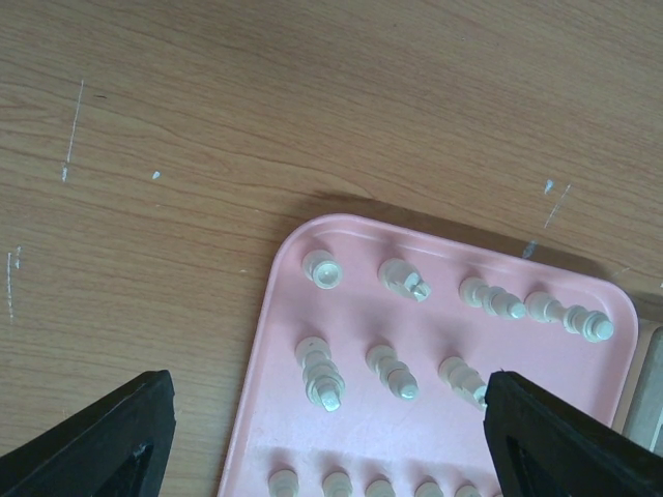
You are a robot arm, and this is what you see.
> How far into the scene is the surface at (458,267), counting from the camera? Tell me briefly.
I'd estimate 22.4 centimetres.
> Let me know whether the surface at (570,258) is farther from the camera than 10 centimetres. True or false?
true
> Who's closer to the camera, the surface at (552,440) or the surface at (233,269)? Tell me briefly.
The surface at (552,440) is closer.
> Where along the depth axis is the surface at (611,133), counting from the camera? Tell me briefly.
I'd estimate 23.5 centimetres.
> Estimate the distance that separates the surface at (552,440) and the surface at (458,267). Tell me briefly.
The distance is about 16.3 centimetres.
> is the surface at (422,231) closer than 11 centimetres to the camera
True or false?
false
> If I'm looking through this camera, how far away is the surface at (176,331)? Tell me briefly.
20.3 centimetres or so.
